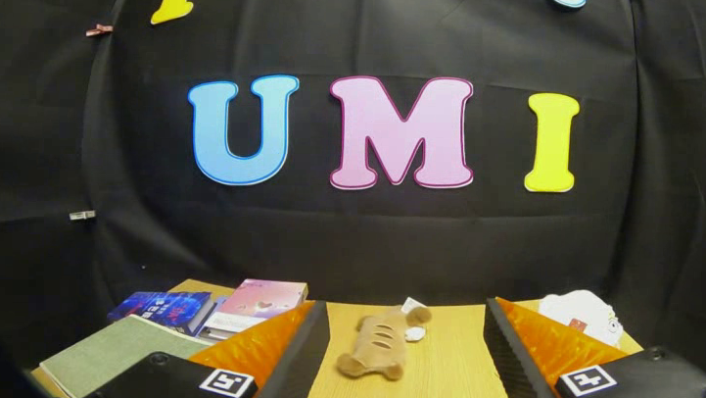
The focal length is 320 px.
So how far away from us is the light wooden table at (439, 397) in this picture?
It's 41.5 centimetres away.
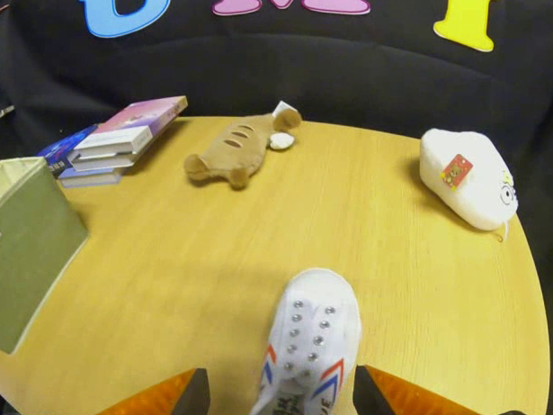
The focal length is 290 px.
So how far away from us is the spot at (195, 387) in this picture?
It's 11.0 centimetres away.
